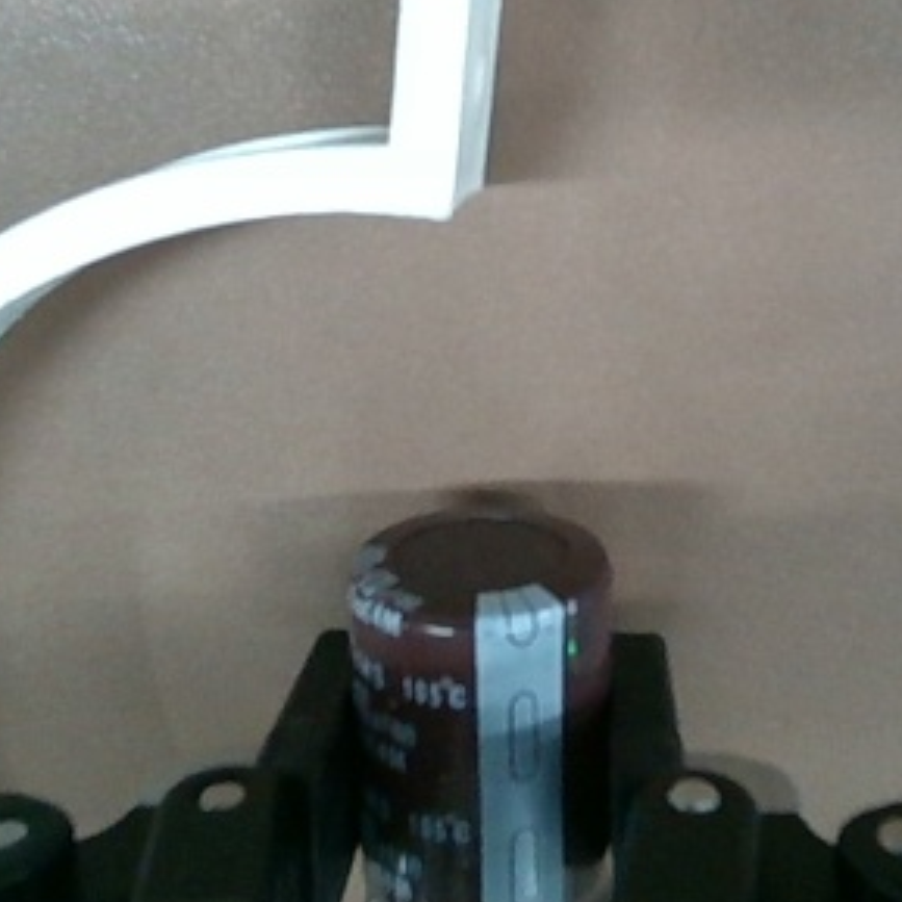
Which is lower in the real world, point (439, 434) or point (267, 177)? Point (439, 434)
